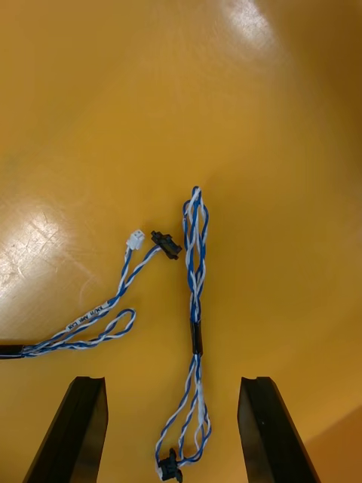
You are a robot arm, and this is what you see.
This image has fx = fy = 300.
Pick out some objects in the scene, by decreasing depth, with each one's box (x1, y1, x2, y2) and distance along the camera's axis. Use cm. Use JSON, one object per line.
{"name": "blue white twisted cable", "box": [23, 230, 161, 357], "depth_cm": 13.9}
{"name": "blue white twisted cable", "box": [155, 186, 211, 479], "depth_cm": 12.2}

